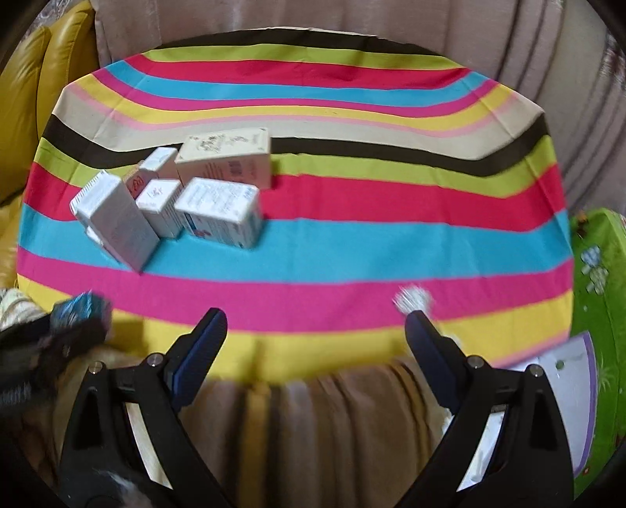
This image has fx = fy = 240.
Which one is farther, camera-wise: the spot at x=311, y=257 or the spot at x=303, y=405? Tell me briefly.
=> The farther one is the spot at x=311, y=257.
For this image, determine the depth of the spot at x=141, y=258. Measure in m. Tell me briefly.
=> 0.18 metres from the camera.
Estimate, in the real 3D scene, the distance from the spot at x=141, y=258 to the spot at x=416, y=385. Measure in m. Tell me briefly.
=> Estimated: 0.23 metres.
